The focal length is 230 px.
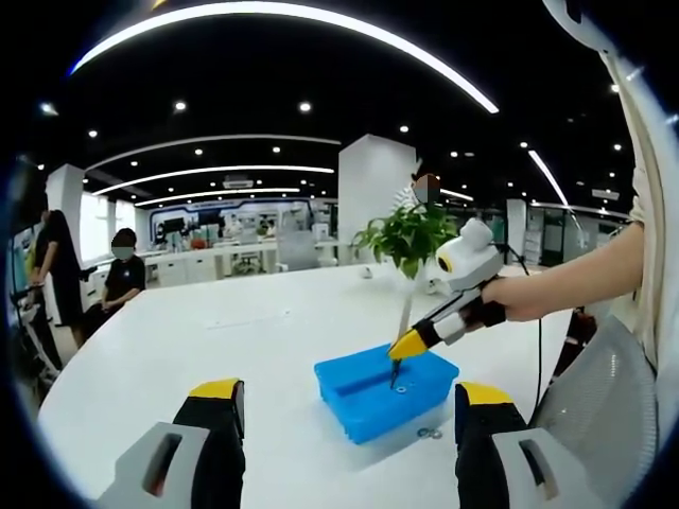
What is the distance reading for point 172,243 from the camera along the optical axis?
12.198 ft

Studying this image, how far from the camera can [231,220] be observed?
4.637 m

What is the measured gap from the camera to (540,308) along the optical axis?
0.635 feet

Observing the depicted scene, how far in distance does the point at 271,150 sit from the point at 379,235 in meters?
4.340

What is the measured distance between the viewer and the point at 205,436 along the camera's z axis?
0.156 ft

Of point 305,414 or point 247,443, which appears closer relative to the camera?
point 247,443

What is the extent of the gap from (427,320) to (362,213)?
3175mm

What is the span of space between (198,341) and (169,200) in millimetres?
5972

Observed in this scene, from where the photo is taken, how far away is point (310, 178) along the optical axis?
196.83 inches

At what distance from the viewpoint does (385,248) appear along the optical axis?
0.774 m

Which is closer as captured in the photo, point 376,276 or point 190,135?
point 376,276

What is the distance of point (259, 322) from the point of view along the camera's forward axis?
53.3cm

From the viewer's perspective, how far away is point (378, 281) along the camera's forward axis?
3.161 feet

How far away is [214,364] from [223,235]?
5.118 meters

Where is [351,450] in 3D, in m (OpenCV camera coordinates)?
(-0.001, 0.197, 0.197)

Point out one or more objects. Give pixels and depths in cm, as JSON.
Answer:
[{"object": "loose washer", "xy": [428, 432], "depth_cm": 21.5}, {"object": "potted plant", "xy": [408, 234], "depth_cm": 69.9}]

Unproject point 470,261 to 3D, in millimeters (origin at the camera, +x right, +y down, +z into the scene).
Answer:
(139, -16, 238)

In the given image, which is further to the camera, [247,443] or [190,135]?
[190,135]
